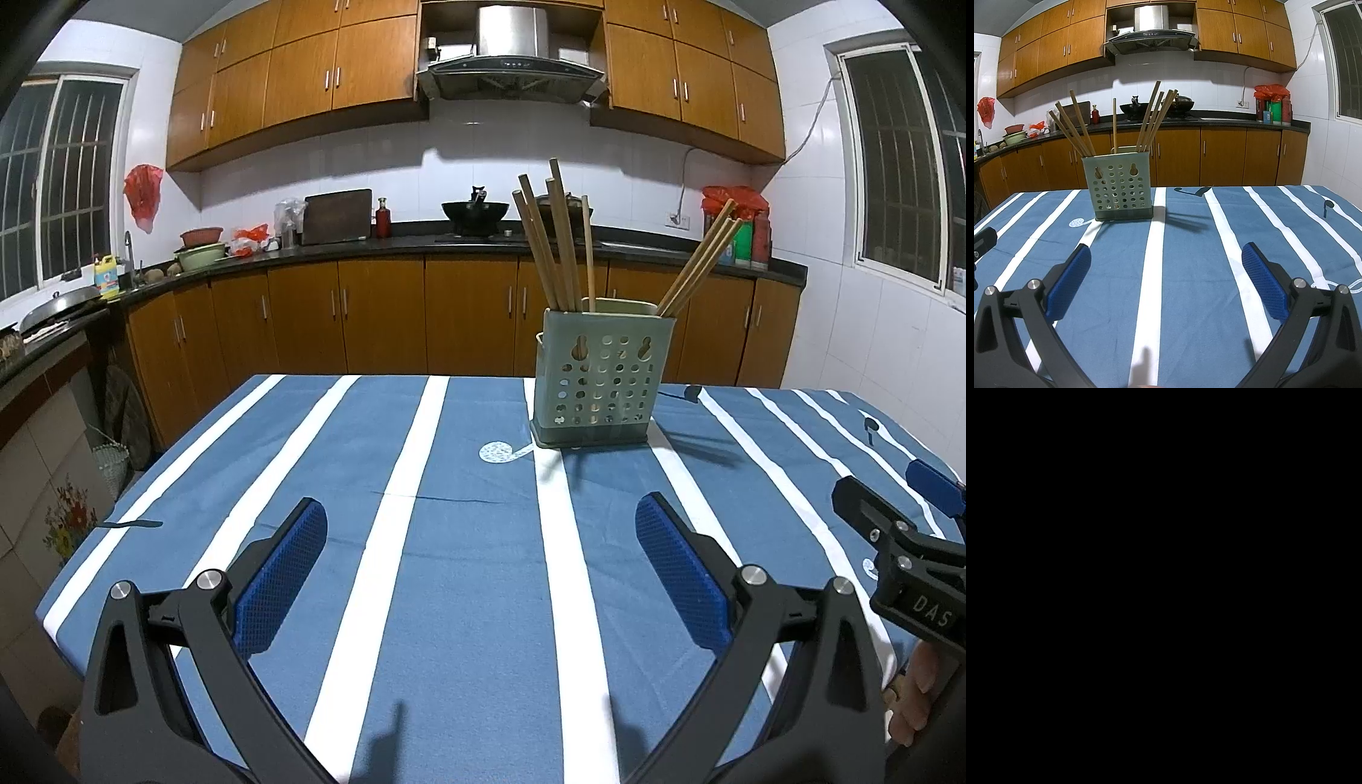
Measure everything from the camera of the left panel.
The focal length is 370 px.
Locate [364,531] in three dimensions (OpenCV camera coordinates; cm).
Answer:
(-8.9, 10.7, 26.2)

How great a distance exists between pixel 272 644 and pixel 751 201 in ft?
8.07

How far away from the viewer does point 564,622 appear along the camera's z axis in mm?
193

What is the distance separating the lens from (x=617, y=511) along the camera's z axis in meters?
0.28

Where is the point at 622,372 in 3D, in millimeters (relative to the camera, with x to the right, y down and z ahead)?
(136, -19, 341)

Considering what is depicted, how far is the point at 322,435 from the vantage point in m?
0.38

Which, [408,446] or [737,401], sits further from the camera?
[737,401]

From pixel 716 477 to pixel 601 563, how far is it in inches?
6.93

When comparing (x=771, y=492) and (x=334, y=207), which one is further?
(x=334, y=207)

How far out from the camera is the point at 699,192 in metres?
1.69

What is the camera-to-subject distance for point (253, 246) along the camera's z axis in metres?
1.75

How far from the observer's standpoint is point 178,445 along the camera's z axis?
333 mm

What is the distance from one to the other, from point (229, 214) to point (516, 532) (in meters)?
2.55

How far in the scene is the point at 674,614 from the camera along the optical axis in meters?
0.19

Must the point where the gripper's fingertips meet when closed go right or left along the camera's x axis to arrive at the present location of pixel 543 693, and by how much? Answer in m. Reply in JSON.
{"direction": "right", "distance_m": 0.033}

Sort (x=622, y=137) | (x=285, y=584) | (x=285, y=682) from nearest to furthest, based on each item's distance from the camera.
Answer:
1. (x=285, y=584)
2. (x=285, y=682)
3. (x=622, y=137)

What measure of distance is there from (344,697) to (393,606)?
7.2 cm

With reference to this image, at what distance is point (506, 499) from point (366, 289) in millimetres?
1360

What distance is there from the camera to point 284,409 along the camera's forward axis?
422 millimetres

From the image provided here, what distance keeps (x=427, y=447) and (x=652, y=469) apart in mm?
226

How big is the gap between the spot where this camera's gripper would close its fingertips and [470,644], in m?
0.12

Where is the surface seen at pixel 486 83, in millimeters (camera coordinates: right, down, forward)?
(25, -1464, 1326)

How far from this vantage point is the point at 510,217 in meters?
1.79

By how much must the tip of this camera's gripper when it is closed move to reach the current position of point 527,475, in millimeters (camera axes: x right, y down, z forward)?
(42, 41, 201)

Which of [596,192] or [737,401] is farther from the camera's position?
[596,192]

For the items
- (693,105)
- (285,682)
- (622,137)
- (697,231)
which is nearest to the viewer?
(285,682)

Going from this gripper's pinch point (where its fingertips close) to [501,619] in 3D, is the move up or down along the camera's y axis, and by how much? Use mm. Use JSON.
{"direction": "down", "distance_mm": 105}
